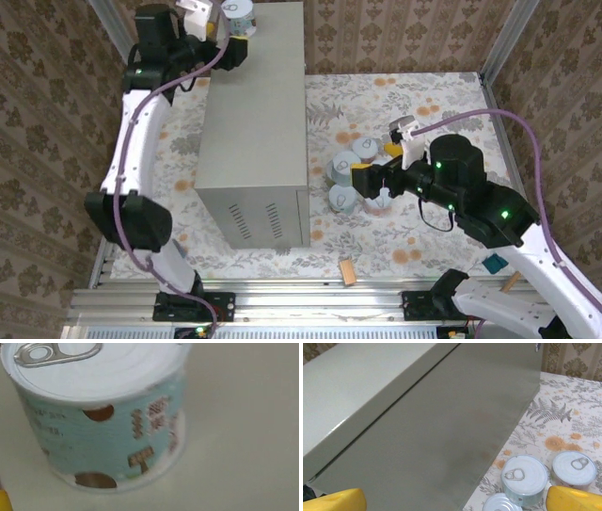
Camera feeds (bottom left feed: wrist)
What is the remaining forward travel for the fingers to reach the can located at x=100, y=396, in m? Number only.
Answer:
0.028
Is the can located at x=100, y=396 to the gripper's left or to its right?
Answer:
left
